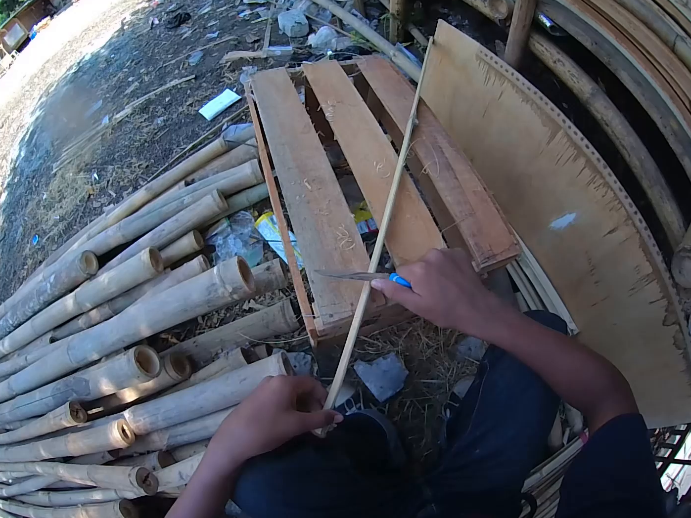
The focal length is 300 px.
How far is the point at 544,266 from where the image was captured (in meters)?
0.698

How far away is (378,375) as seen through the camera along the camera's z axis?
2.210 ft

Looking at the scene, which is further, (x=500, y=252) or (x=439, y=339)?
(x=439, y=339)

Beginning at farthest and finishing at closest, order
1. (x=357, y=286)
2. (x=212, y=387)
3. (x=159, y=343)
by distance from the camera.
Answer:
(x=159, y=343), (x=212, y=387), (x=357, y=286)

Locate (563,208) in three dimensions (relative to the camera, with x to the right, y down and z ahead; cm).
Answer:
(53.2, -12.1, 59.0)

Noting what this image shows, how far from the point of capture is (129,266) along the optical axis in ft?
2.269

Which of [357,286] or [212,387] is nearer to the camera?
[357,286]

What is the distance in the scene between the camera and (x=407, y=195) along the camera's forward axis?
46.5 cm

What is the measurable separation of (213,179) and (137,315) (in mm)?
486

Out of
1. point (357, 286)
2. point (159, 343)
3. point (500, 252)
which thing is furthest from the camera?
point (159, 343)

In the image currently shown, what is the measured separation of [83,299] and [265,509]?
88.5 centimetres

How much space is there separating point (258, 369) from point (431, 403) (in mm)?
449

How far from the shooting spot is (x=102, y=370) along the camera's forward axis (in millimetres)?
501

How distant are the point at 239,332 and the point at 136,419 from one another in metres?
0.362

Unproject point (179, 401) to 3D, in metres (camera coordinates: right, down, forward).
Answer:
(-0.355, 0.310, 0.533)

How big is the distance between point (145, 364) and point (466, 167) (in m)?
0.787

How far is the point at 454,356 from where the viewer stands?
702 mm

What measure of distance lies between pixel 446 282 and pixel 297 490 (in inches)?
11.23

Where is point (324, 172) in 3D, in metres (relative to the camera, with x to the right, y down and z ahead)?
(-0.032, -0.137, 0.470)

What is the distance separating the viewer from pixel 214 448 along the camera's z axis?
0.227 metres

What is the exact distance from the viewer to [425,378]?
70.5cm

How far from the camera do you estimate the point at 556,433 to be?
59.4 centimetres

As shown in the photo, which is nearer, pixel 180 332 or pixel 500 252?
pixel 500 252
